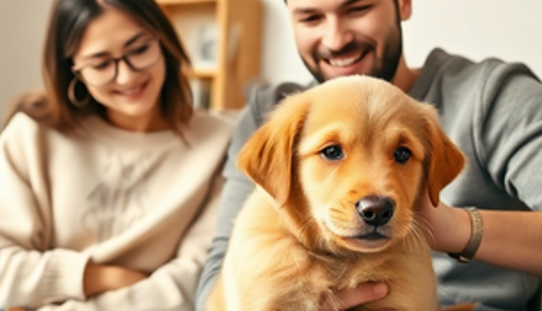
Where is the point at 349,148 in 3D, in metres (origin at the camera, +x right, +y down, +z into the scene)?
(0.09, -0.01, 1.09)

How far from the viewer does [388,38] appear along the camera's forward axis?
1.63 metres

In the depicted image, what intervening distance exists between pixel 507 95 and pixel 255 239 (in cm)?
58

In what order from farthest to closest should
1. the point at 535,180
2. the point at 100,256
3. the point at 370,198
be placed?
the point at 100,256 > the point at 535,180 > the point at 370,198

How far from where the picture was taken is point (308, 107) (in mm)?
1158

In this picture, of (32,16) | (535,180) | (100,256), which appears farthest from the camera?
(32,16)

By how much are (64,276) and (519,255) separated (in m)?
0.86

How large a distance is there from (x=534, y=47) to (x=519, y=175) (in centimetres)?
225

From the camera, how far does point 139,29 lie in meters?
1.80

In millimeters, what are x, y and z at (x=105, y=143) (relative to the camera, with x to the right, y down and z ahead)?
(-357, -27, 1890)

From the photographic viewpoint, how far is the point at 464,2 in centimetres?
377

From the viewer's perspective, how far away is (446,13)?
382cm

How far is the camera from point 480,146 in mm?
1554

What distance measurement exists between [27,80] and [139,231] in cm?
317

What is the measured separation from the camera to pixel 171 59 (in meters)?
1.90

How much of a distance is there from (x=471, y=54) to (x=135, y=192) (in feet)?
7.33

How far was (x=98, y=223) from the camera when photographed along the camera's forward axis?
1.83m

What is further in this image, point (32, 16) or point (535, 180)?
point (32, 16)

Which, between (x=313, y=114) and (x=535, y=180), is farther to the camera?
(x=535, y=180)

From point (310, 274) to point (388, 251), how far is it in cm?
11

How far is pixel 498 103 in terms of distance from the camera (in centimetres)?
156

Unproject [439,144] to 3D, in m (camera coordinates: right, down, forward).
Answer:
(0.21, -0.01, 1.16)
